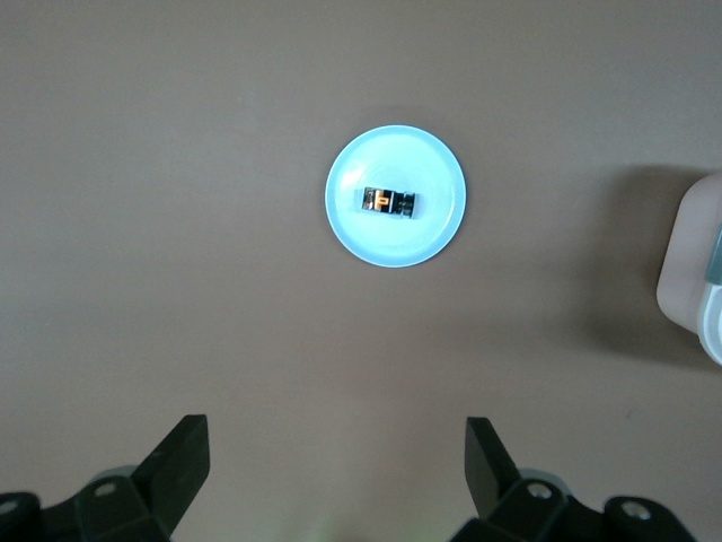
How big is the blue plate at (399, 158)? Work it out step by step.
Physical size ~ 18.5 cm
Edge pixels: (395, 125), (395, 267)
Size in the image = 267 - 125 = 142 px
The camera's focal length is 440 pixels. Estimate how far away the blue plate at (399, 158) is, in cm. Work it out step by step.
Depth = focal length * physical size / size in the image = 440 * 18.5 / 142 = 57.3 cm
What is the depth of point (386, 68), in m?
0.570
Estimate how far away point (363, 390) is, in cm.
64.2
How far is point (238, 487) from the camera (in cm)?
68.8
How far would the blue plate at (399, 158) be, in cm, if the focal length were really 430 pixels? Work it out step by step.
Depth = focal length * physical size / size in the image = 430 * 18.5 / 142 = 56.0 cm
